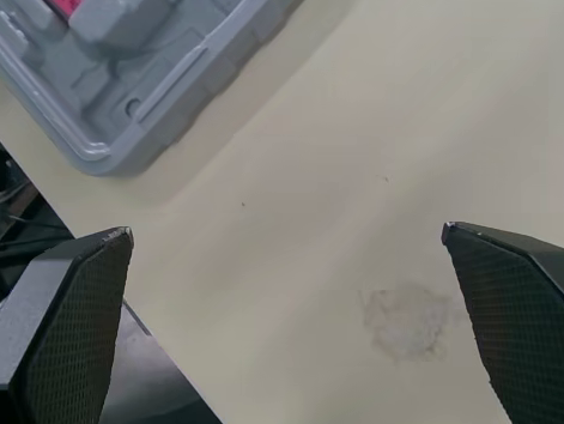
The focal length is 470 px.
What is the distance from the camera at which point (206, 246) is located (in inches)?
6.57

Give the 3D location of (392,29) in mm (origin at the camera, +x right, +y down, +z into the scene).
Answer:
(37, -62, 160)

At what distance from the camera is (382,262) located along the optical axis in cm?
15.2

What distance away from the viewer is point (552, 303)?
7.2cm

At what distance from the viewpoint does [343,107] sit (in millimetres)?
161

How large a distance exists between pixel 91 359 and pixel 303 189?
98 millimetres

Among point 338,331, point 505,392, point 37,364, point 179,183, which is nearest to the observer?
point 37,364

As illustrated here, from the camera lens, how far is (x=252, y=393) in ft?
0.512

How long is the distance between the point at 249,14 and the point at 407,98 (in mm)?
59

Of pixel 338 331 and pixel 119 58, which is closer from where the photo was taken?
pixel 338 331

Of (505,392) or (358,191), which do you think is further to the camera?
(358,191)

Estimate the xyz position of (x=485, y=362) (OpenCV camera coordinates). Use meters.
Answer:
(0.038, 0.028, 0.093)

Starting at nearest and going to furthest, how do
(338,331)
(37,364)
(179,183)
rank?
1. (37,364)
2. (338,331)
3. (179,183)

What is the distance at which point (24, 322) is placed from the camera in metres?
0.062

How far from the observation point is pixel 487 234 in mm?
91

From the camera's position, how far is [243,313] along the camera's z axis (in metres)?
0.161

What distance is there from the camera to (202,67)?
15.8 centimetres

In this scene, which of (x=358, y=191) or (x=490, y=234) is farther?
(x=358, y=191)

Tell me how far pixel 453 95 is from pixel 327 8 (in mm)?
54

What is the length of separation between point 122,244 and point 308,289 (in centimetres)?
7.5

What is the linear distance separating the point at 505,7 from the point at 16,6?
0.188 m

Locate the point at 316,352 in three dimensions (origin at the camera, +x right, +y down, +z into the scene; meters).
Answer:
(0.011, 0.044, 0.153)

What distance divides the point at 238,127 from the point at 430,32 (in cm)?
7.1
